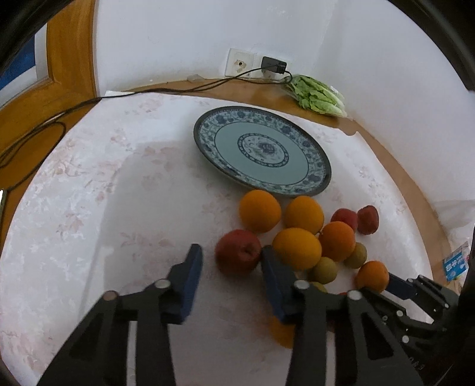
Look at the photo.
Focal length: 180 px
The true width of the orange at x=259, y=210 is 33 mm.
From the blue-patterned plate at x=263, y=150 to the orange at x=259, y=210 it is 109 mm.
